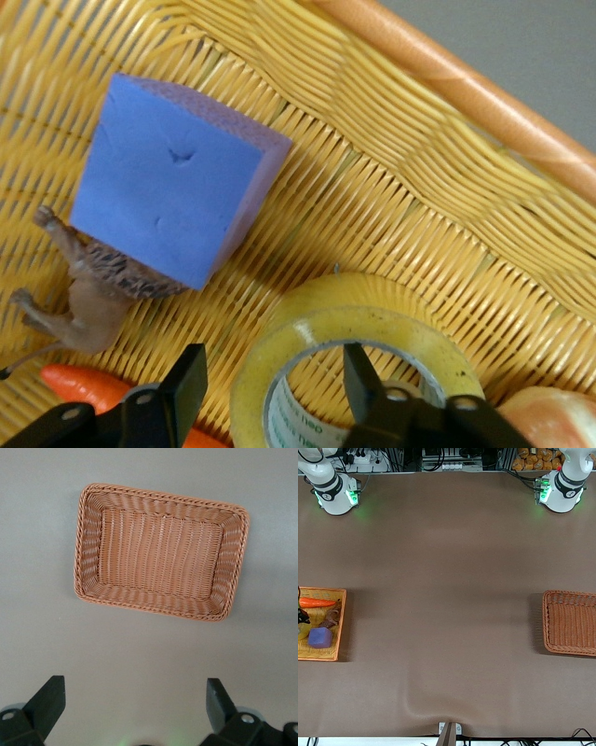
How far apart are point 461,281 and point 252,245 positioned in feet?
0.360

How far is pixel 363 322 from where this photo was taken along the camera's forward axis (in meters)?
0.135

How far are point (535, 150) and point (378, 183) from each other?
0.252 ft

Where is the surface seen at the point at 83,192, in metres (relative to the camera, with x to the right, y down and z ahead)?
(-0.080, -0.012, 0.132)

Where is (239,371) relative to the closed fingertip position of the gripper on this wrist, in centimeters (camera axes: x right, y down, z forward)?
(-1.4, 0.0, -1.8)

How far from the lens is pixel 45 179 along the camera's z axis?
0.175 metres

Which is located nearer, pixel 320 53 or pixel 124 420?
pixel 124 420

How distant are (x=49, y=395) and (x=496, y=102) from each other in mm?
266

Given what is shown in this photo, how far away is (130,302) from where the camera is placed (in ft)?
0.608

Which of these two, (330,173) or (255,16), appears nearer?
(255,16)

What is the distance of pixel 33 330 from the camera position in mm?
209

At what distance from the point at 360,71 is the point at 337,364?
14.9 centimetres

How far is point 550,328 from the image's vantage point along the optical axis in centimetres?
18.2

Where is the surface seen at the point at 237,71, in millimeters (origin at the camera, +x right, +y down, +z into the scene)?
(-30, -75, 175)

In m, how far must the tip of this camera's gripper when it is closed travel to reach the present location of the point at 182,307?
0.070

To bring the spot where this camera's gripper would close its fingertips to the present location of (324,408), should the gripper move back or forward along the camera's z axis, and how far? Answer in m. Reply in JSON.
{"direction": "forward", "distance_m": 0.040}

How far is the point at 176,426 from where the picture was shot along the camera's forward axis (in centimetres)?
11.7

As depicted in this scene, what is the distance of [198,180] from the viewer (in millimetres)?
127

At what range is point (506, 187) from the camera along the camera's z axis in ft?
0.433

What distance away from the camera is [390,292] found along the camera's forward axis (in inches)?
6.22

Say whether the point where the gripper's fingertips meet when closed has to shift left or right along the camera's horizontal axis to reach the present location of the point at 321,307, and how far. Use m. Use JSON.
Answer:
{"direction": "right", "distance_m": 0.019}

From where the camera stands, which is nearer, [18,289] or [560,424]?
[560,424]

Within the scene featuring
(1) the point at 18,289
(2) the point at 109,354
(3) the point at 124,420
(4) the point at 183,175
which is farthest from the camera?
(2) the point at 109,354

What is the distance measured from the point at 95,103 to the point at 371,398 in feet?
0.577

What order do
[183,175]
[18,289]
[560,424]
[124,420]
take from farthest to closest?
[18,289] > [560,424] > [183,175] > [124,420]

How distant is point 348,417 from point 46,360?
181mm

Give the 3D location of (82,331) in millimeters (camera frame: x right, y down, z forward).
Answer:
(-113, 55, 186)
